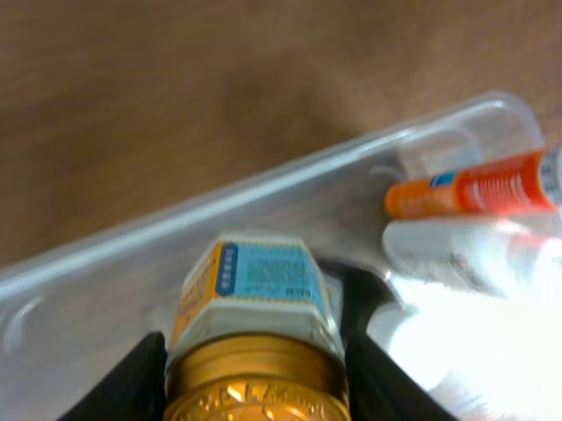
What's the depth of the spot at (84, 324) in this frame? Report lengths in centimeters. Approx. 24.2 cm
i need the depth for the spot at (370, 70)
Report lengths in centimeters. Approx. 29.7 cm
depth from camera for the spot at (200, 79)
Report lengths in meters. Approx. 0.268 m
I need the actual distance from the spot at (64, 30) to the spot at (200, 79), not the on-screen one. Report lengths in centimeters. Approx. 9.3 cm
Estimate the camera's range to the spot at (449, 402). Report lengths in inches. Approx. 11.7 in
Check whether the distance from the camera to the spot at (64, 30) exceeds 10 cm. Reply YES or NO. YES
